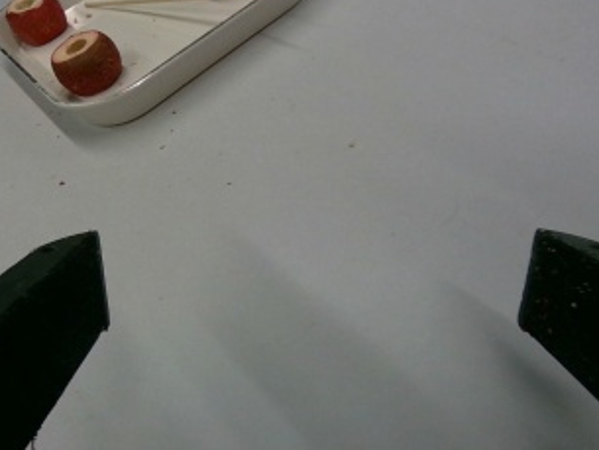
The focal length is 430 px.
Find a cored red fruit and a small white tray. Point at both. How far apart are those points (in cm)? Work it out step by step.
Cored red fruit: at (38, 22), depth ≈ 23.9 cm
Small white tray: at (173, 38), depth ≈ 22.0 cm
Gap across the image ≈ 8.3 cm
Depth gap = 23.9 − 22.0 = 1.9 cm
Distance = √(gap across the image² + depth gap²) = √(8.3² + 1.9²) = 8.5 cm
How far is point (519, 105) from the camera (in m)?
0.15
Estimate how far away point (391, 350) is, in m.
0.11
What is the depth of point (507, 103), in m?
0.15
